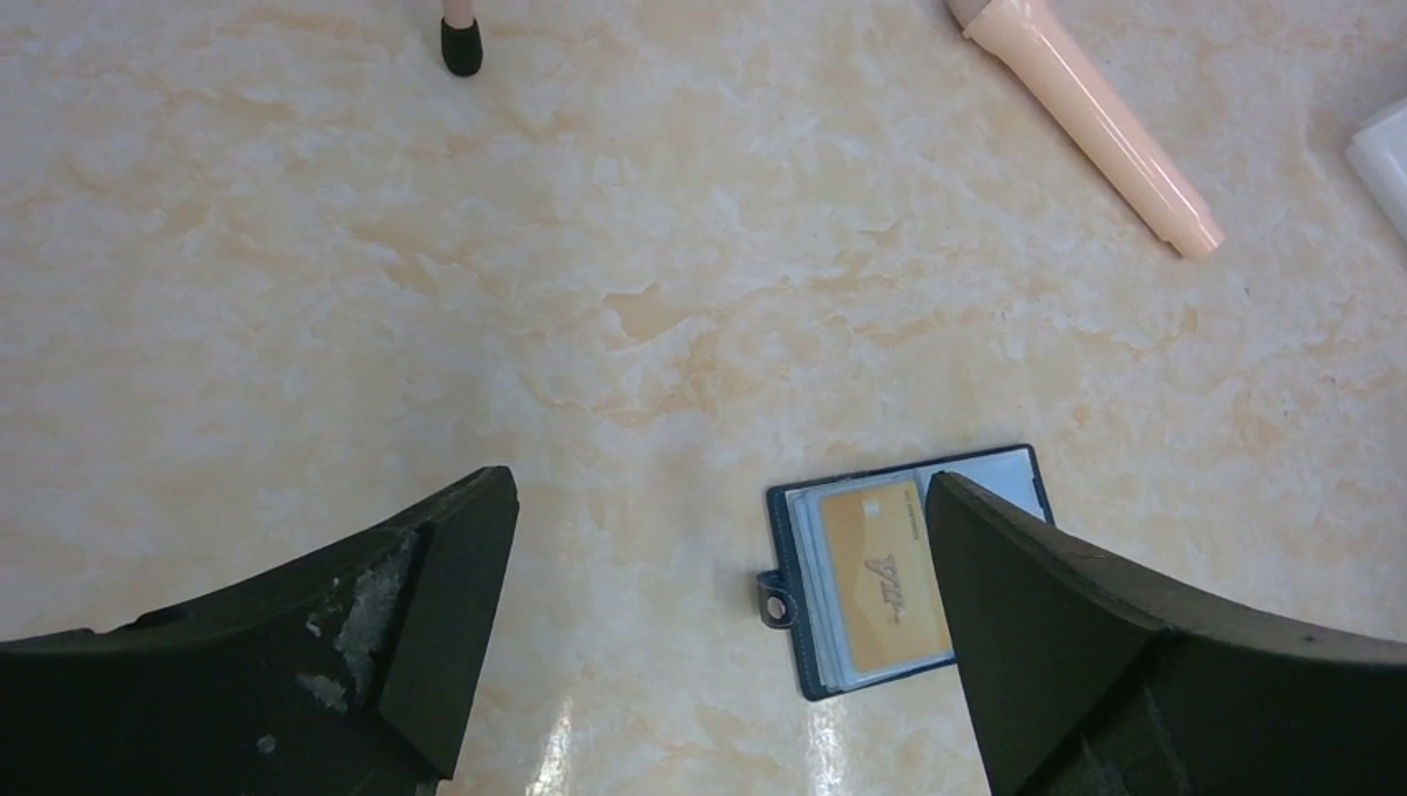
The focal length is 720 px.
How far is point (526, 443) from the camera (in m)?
0.34
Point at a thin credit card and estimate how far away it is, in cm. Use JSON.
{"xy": [871, 518], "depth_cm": 35.8}
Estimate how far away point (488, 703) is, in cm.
31.0
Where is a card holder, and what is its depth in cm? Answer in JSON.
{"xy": [856, 654], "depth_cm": 34.3}
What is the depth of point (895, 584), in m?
0.35
